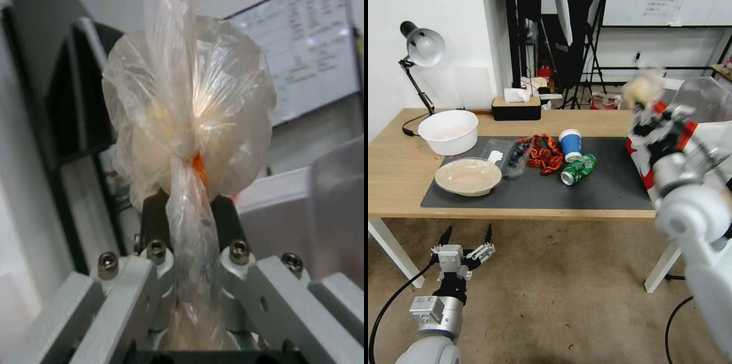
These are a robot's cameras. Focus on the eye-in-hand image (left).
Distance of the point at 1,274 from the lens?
I'd say 0.695 m.
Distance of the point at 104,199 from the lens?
I'd say 1.298 m.
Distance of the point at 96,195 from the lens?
I'd say 1.213 m.
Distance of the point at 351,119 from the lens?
I'd say 2.595 m.
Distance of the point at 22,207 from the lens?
I'd say 0.733 m.
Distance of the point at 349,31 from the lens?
I'd say 2.288 m.
